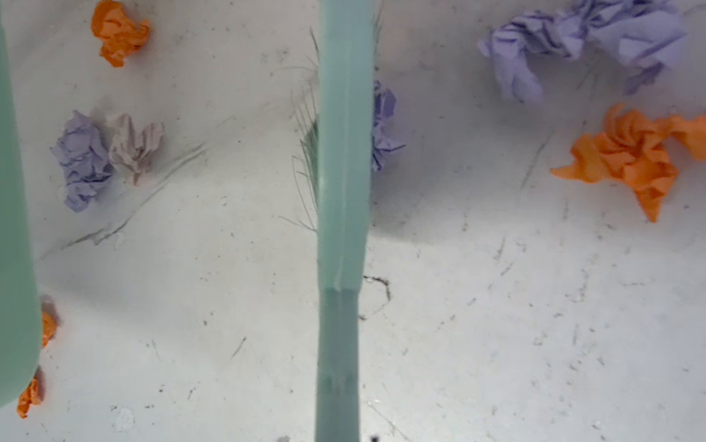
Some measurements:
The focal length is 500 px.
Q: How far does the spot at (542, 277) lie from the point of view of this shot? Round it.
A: 19 centimetres
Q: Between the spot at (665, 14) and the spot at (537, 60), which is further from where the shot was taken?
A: the spot at (537, 60)
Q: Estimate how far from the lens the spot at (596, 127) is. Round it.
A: 18 centimetres
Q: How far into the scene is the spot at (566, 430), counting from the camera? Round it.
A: 19 centimetres
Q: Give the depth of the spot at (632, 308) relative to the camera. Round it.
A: 18 centimetres
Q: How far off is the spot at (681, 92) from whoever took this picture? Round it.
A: 17 centimetres
